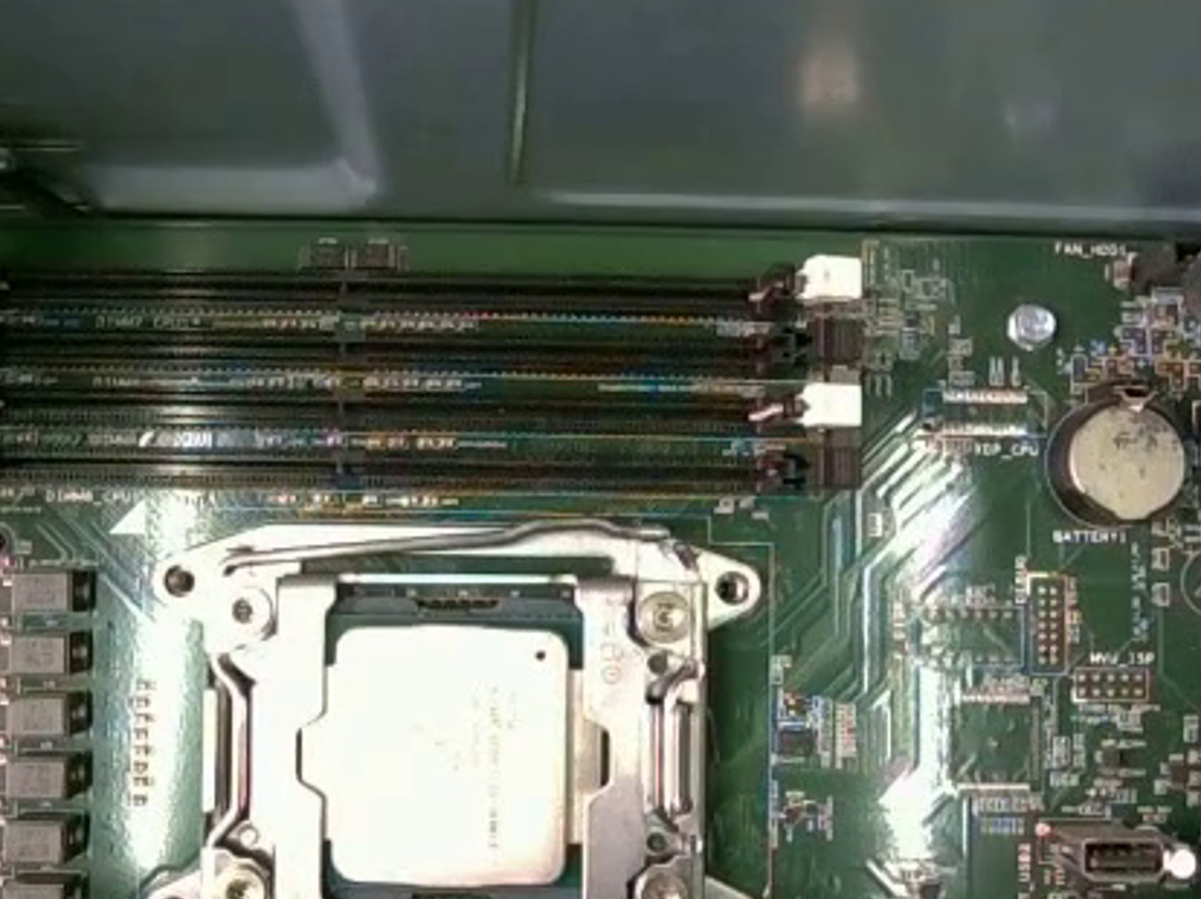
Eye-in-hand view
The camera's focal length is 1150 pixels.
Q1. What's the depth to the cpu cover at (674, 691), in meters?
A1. 0.190

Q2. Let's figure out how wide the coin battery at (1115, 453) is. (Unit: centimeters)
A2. 2.3

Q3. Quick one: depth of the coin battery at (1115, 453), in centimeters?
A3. 19.2

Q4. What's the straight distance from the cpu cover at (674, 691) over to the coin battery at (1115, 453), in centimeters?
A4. 8.5

